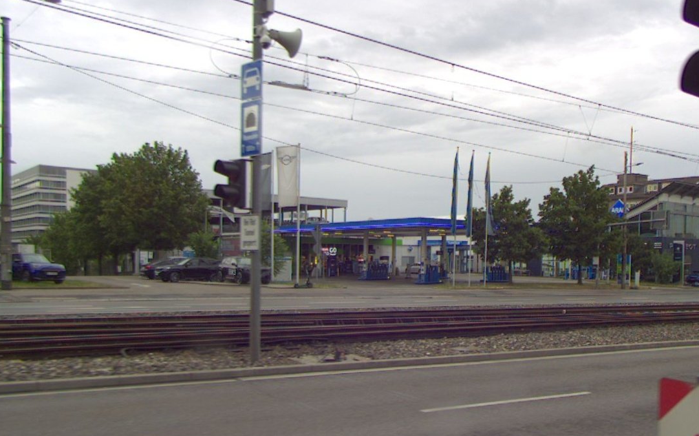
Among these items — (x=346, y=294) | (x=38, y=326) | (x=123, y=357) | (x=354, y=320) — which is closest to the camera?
(x=123, y=357)

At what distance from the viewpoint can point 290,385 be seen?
8.66 metres

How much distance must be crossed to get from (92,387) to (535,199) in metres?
54.2

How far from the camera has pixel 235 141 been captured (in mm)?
10930

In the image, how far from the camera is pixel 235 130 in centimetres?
1088

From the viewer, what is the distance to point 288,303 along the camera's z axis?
67.4 ft

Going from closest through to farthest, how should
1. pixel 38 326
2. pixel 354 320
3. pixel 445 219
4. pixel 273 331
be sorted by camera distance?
pixel 38 326 < pixel 273 331 < pixel 354 320 < pixel 445 219

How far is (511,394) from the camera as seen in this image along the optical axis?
8.14 m

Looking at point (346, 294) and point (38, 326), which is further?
point (346, 294)

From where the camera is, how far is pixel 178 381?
29.4 ft

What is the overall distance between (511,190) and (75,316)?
136 feet

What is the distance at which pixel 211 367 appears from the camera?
31.8 feet

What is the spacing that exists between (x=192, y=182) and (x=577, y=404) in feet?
184

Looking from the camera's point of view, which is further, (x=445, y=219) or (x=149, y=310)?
(x=445, y=219)

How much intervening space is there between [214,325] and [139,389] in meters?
5.35

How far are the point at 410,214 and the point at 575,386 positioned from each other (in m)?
43.0

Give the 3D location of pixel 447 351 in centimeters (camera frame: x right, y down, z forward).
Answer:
(193, 252, 1228)

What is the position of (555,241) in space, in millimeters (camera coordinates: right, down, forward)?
(18510, 2011, 56082)

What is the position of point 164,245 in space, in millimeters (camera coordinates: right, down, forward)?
(-16923, 2490, 60031)

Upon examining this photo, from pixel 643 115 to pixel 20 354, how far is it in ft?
32.8

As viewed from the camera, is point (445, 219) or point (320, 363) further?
point (445, 219)

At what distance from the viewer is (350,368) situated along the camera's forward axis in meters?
10.6

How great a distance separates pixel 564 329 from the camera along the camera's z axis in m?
16.6
